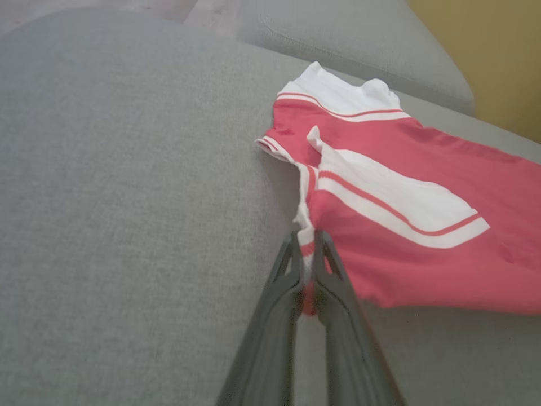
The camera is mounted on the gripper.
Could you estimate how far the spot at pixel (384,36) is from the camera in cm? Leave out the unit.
59.2
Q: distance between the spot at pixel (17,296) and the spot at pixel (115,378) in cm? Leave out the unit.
6.4
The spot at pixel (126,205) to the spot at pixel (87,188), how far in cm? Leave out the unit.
2.7
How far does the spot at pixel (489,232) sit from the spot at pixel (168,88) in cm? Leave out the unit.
30.8
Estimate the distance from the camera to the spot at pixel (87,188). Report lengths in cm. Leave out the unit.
18.5
